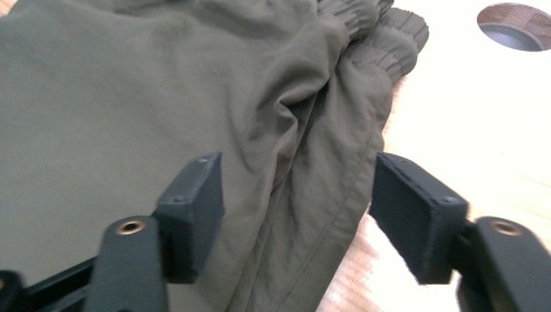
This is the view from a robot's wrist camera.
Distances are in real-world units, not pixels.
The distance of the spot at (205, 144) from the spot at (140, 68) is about 5.6 cm.
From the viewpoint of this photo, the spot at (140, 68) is 13.7 cm away.
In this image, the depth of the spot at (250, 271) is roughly 9.0 cm.
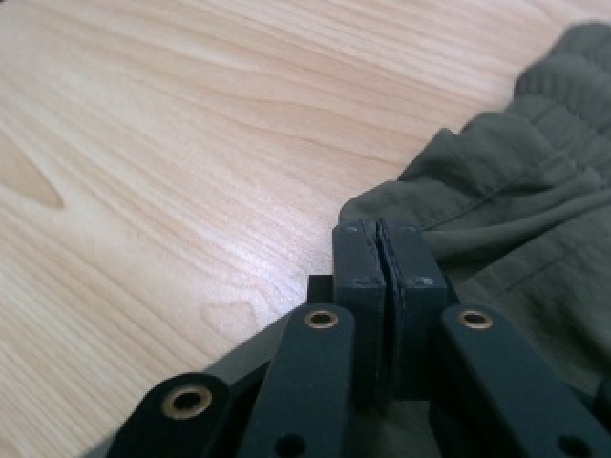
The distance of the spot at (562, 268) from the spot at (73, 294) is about 13.2 cm.
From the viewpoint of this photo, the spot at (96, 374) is 11.4 cm away.
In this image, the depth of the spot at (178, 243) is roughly 13.1 cm.
